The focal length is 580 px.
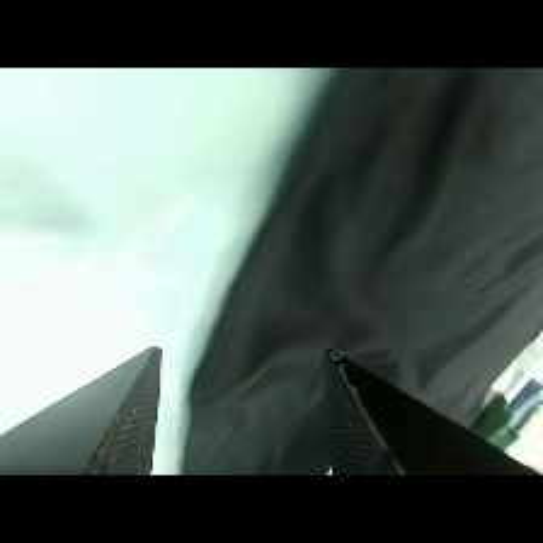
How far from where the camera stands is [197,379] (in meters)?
0.266

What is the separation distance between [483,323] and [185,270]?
0.410 meters

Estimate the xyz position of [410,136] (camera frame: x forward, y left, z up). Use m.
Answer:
(0.267, -0.072, 0.066)

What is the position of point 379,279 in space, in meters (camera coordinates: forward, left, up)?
(0.335, -0.073, 0.000)

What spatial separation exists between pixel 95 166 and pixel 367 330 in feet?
0.794

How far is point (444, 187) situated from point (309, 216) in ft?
0.366

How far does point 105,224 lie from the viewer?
178 mm

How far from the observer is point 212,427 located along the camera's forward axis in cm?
30.4

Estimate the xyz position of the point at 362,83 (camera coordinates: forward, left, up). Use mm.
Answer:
(222, -42, 75)

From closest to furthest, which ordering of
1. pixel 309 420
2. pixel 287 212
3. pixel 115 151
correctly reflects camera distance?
pixel 115 151 < pixel 287 212 < pixel 309 420

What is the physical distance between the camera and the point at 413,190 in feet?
0.981

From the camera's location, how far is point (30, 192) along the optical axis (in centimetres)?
15.5

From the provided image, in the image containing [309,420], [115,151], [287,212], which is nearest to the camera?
[115,151]

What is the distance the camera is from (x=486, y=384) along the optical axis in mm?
724

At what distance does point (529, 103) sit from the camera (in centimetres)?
33.1

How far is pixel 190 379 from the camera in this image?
0.859 ft

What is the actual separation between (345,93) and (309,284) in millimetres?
98

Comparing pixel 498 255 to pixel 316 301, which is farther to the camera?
pixel 498 255

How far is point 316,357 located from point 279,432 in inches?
2.52

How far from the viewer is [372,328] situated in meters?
0.370

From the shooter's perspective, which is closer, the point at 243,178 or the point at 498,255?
the point at 243,178

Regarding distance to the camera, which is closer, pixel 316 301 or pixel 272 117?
pixel 272 117
